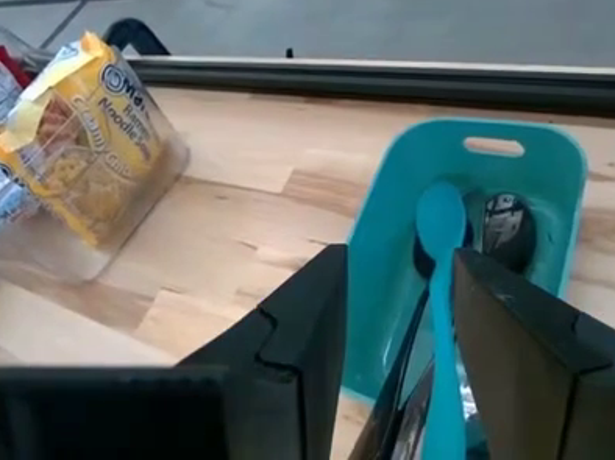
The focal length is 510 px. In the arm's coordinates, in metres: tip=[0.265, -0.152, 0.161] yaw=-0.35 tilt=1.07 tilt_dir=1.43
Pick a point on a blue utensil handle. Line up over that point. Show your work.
Blue utensil handle: at (445, 421)
Going straight down, the gripper lands at: (507, 439)
Offset right in the image ≈ -0.015 m
Offset up in the image ≈ -0.005 m (as if seen from straight overhead; perspective puts the point's pixel above the landing spot)
Image right, in the arm's axes = (cos(yaw), sin(yaw)) = (cos(-0.35), sin(-0.35)) = (0.939, -0.343)
Image up, in the arm's axes = (-sin(yaw), cos(yaw)) = (0.343, 0.939)
Move = offset right × image right + offset up × image up = -0.015 × (0.939, -0.343) + (-0.005) × (0.343, 0.939) = (-0.016, 0.000) m
Goal = tip + move = (0.265, -0.152) + (-0.016, 0.000) = (0.249, -0.152) m
Length of the move = √((-0.016)² + 0.000²) = 0.016 m
Lined up already (within 0.02 m)? 0.016 < 0.02, so yes
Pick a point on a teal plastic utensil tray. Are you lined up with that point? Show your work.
Teal plastic utensil tray: at (498, 156)
Going straight down, the gripper lands at: (507, 439)
Offset right in the image ≈ 0.025 m
Offset up in the image ≈ 0.139 m
Image right, in the arm's axes = (cos(yaw), sin(yaw)) = (cos(-0.35), sin(-0.35)) = (0.939, -0.343)
Image up, in the arm's axes = (-sin(yaw), cos(yaw)) = (0.343, 0.939)
Move = offset right × image right + offset up × image up = 0.025 × (0.939, -0.343) + 0.139 × (0.343, 0.939) = (0.071, 0.122) m
Goal = tip + move = (0.265, -0.152) + (0.071, 0.122) = (0.336, -0.030) m
Length of the move = √(0.071² + 0.122²) = 0.141 m
Lined up (within 0.02 m)? 0.141 ≥ 0.02, so no
